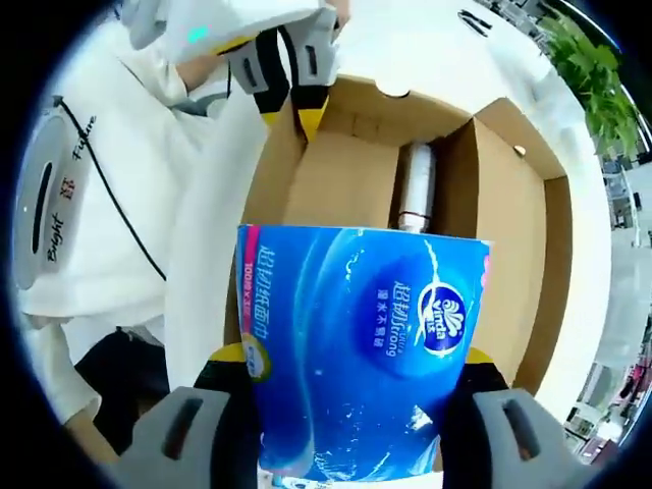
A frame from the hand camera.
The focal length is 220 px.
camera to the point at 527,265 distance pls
15.4 cm
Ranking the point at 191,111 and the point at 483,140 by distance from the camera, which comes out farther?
the point at 191,111
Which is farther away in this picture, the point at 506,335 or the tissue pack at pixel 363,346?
the point at 506,335
